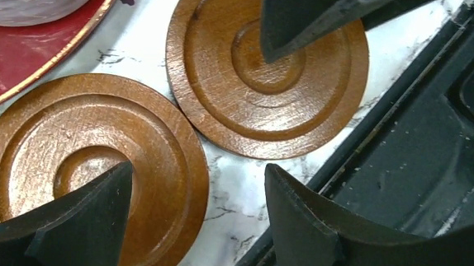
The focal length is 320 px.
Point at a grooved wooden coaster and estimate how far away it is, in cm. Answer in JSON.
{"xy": [278, 109], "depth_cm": 17.0}
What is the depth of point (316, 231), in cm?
7.5
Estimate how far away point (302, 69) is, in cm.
17.2
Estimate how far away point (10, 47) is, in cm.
15.8
